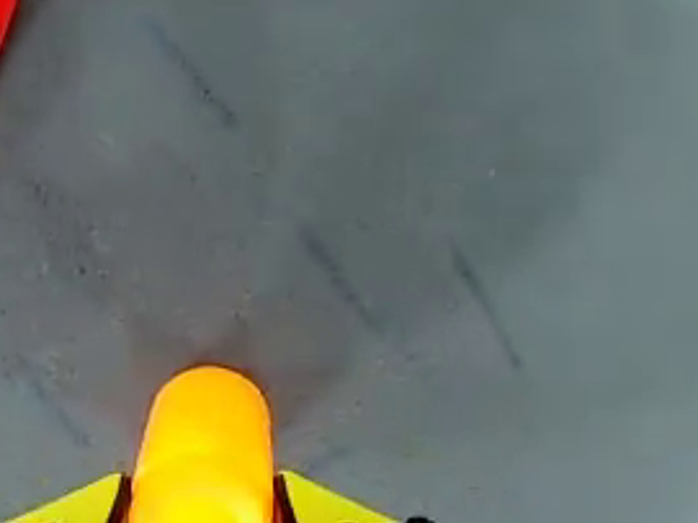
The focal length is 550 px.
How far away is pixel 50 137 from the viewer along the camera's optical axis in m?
0.121

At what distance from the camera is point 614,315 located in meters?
0.168

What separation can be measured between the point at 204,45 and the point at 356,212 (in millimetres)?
59

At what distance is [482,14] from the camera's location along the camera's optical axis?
150 millimetres

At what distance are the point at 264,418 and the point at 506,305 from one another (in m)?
0.077

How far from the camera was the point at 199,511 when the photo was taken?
0.084 metres

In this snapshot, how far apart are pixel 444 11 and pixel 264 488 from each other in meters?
0.134

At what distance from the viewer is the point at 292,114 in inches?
5.40

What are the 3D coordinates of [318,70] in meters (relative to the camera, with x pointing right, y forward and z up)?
(-0.007, 0.138, 0.050)

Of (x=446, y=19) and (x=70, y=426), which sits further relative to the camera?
(x=446, y=19)

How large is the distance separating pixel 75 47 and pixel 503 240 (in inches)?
5.07

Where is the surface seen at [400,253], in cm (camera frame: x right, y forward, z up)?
(1.4, 14.7, 0.2)

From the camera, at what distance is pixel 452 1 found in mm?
147

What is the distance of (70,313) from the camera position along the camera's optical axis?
0.126m

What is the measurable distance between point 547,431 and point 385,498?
5.7 cm

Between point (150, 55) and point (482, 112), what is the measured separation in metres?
0.093

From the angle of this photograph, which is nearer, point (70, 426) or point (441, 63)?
point (70, 426)

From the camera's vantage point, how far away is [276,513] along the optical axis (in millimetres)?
93

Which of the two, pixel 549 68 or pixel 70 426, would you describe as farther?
pixel 549 68

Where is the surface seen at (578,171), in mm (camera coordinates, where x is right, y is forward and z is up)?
(74, 161, 28)

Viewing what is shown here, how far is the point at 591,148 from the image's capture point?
6.39 inches
